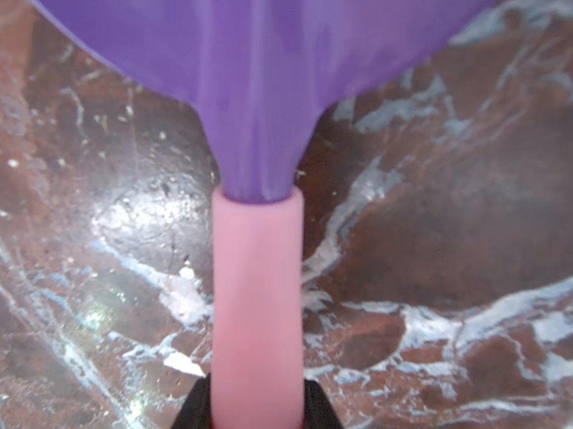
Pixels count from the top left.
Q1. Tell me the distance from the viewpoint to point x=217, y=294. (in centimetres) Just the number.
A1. 6.8

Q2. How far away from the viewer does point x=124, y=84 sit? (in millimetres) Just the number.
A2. 68

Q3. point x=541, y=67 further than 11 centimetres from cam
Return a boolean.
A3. false

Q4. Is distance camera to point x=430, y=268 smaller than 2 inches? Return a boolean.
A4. false

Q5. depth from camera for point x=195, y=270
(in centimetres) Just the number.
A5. 9.5

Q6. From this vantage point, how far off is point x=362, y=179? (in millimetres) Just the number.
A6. 83

